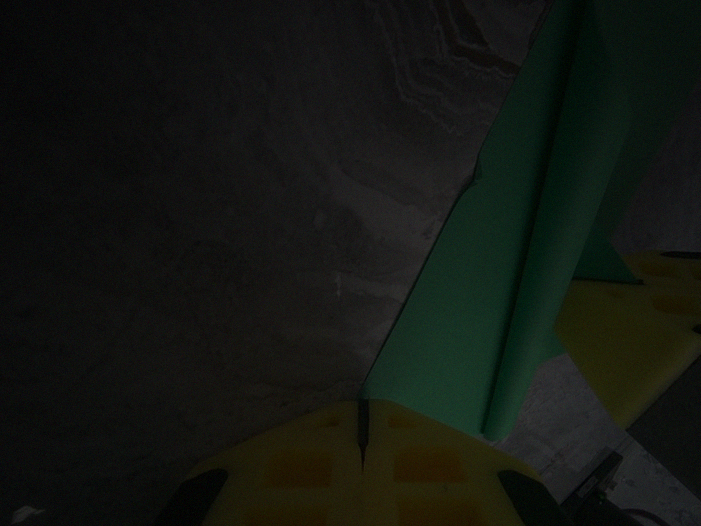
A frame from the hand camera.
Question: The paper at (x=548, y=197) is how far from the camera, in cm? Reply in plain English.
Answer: It's about 10.4 cm away.

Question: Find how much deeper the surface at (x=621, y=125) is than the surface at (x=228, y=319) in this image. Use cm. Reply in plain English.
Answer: About 3.1 cm further away.

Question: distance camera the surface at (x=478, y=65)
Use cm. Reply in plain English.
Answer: Its depth is about 7.5 cm.

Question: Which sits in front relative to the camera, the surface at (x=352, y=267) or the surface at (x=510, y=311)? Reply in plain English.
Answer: The surface at (x=352, y=267), it seems.

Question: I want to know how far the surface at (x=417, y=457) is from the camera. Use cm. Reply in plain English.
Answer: Its depth is about 7.1 cm.

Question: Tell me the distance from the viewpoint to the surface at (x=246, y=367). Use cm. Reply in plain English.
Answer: Somewhere near 6.8 cm.

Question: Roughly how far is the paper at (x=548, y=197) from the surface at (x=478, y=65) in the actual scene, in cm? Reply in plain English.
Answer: 4.3 cm or so.

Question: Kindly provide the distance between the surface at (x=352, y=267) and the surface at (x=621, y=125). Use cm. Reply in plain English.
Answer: Roughly 6.9 cm in a straight line.

